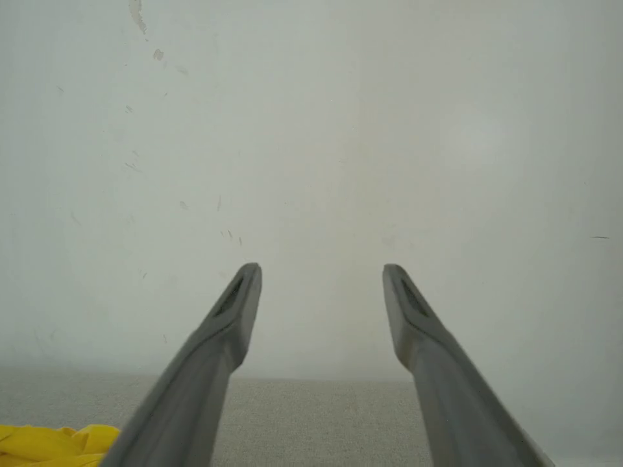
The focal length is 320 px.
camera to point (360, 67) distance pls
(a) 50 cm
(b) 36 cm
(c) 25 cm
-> a
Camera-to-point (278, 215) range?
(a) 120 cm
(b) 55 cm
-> b
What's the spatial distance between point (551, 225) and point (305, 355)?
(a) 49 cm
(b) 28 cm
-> a
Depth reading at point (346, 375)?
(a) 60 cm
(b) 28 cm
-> a
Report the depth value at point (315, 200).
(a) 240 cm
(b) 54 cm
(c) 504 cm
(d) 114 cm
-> b
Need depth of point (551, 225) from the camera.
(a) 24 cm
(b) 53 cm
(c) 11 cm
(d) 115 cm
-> b
